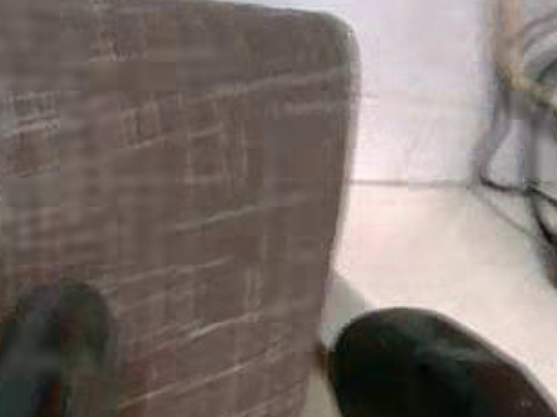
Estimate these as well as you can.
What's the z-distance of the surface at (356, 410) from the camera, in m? 0.09 m
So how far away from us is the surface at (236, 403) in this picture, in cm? 22 cm
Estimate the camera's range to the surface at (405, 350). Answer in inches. 3 in
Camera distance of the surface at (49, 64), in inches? 6 in
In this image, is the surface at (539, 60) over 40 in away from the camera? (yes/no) No
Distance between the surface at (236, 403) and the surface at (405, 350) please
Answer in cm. 14 cm
